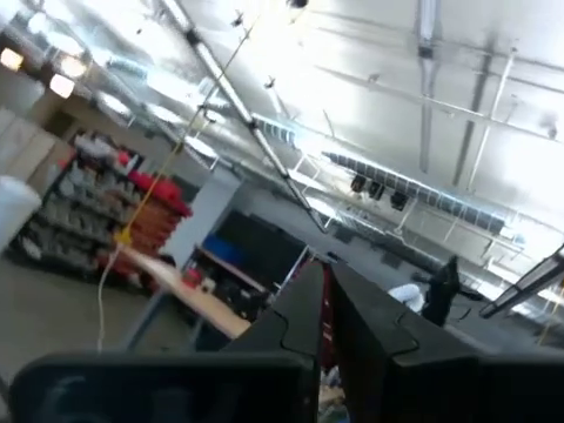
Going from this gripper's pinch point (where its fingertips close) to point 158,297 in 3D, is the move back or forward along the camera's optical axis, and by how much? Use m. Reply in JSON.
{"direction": "forward", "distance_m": 3.012}

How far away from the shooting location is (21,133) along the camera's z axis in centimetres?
466.8

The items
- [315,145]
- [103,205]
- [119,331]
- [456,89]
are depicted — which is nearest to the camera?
[456,89]

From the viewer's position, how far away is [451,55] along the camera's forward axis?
2.72 metres

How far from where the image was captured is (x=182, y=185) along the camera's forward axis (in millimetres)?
5570

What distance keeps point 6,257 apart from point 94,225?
2.973 feet

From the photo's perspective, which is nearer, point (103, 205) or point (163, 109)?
point (103, 205)

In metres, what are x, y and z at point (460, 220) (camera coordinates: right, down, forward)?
(2.138, 0.106, 4.496)

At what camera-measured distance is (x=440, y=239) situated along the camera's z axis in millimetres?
4880

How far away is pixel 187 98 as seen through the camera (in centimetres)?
494.1

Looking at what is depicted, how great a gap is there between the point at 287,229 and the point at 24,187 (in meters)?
3.21

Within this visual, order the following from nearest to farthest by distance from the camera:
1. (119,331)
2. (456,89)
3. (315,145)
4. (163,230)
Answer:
(456,89) → (119,331) → (315,145) → (163,230)

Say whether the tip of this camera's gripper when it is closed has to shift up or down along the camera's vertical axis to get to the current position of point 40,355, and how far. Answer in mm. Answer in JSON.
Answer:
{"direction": "down", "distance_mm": 951}

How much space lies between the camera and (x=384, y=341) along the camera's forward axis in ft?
0.21

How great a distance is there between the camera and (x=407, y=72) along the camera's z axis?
3.10 meters

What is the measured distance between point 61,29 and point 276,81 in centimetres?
299.9

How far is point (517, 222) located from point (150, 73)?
4754mm

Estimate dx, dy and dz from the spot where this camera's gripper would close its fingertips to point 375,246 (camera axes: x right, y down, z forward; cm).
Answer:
(131.6, 47.3, 526.7)

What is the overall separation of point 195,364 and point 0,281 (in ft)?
13.18

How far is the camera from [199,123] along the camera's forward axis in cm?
555.1

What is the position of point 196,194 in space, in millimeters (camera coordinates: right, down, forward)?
(-1240, -248, 5596)

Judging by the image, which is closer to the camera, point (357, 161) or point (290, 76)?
point (290, 76)

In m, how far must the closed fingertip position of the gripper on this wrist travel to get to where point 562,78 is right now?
3.08

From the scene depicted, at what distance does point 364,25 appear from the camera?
288.2 centimetres

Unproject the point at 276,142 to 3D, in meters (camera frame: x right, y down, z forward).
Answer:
(-0.071, -0.953, 5.307)

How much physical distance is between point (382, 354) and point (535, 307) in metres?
5.81

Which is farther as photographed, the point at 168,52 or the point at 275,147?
the point at 275,147
